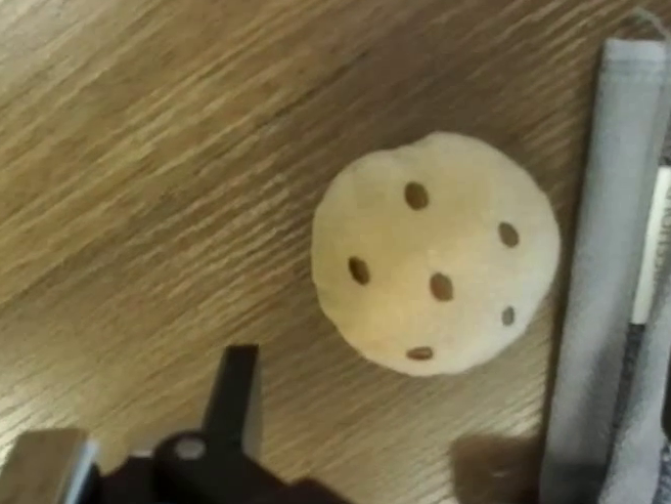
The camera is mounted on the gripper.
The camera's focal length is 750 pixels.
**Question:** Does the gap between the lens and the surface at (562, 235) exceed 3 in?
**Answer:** Yes.

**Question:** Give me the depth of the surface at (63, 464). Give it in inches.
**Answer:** I'd say 4.2 in.

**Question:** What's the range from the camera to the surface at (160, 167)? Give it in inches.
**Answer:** It's roughly 6.8 in from the lens.

